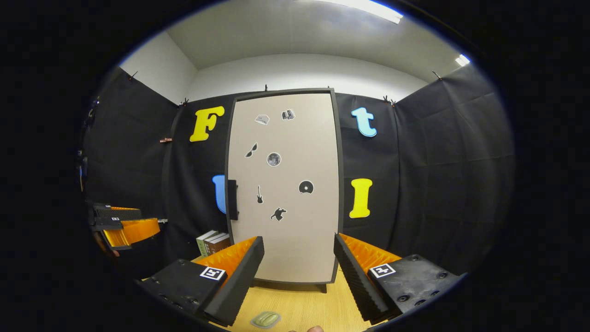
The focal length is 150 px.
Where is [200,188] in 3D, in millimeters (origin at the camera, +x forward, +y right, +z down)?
(839, -647, 148)

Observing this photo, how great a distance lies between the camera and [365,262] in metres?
0.079

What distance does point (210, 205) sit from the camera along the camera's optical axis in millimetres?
841

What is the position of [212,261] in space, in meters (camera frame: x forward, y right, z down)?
(0.077, -0.063, 0.079)

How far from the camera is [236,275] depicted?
0.068 meters

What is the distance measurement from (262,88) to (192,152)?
780 millimetres

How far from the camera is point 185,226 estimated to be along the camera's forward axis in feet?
2.618

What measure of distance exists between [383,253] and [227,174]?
443 mm

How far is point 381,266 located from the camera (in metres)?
0.063

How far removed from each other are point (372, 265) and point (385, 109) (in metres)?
1.125

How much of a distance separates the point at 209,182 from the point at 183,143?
1.295ft

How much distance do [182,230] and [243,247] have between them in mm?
1153

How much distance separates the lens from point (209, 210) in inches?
32.84

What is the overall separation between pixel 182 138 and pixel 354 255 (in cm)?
117.7

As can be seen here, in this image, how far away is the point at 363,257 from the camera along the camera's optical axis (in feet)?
0.283

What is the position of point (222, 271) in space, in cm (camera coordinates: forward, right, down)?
(6.4, -4.8, 7.5)

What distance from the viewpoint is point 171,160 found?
2.558 feet

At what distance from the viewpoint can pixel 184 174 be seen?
31.63 inches
